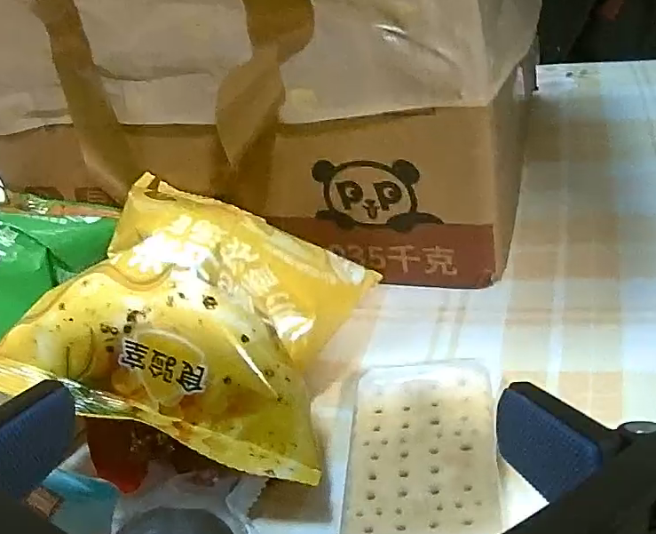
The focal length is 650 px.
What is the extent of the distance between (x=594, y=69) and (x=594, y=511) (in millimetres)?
448

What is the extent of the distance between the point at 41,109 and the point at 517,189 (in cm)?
25.0

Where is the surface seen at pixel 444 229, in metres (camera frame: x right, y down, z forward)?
(0.048, -0.015, 0.273)

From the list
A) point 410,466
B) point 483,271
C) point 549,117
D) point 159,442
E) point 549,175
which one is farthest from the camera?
point 549,117

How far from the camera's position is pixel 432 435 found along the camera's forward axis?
0.687 feet

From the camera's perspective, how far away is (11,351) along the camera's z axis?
0.732 feet

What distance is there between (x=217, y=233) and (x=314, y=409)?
0.255 ft

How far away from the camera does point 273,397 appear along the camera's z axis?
22.1cm

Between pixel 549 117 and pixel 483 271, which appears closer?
pixel 483 271

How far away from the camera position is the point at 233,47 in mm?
249

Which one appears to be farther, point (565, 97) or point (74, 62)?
point (565, 97)

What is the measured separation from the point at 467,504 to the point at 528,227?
0.544 ft

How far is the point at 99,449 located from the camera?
0.223 metres

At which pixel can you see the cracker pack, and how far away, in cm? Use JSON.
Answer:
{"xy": [420, 460], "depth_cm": 20.3}

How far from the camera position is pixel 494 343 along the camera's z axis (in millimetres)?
260

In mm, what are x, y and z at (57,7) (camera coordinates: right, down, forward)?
(-122, -117, 266)

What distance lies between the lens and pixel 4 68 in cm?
30.5

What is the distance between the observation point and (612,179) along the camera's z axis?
329 mm
